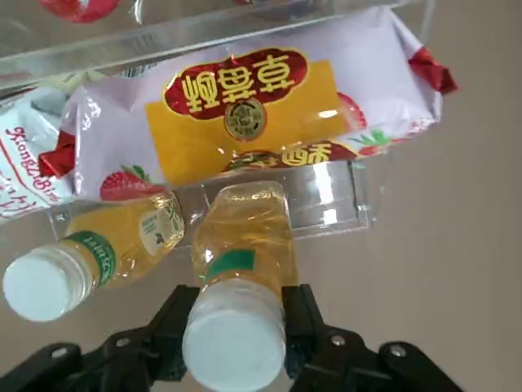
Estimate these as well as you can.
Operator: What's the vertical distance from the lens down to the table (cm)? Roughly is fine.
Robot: The camera is 31 cm above the table.
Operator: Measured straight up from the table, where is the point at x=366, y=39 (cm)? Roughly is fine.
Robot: Relative to the table, the height of the point at x=366, y=39 is 17 cm.
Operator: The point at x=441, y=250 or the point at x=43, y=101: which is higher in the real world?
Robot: Of the point at x=441, y=250 and the point at x=43, y=101, the point at x=43, y=101 is higher.
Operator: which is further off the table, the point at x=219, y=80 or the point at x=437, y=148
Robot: The one that's higher is the point at x=219, y=80.
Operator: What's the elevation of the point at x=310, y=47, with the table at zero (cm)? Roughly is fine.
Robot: Measured up from the table, the point at x=310, y=47 is at 17 cm.
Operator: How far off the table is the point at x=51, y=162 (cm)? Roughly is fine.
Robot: Relative to the table, the height of the point at x=51, y=162 is 18 cm.
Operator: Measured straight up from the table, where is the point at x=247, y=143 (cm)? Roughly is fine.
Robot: The point at x=247, y=143 is 17 cm above the table.
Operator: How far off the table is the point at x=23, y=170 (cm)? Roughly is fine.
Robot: Relative to the table, the height of the point at x=23, y=170 is 17 cm.
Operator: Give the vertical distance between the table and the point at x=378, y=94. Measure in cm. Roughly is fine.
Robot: Measured up from the table, the point at x=378, y=94 is at 17 cm.
